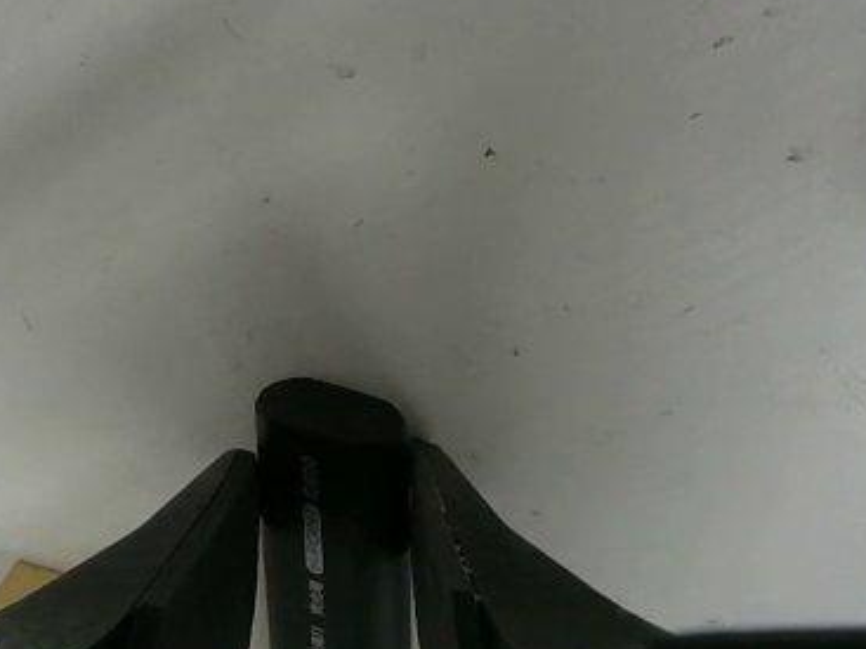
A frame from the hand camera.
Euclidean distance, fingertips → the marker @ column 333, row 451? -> 11 mm
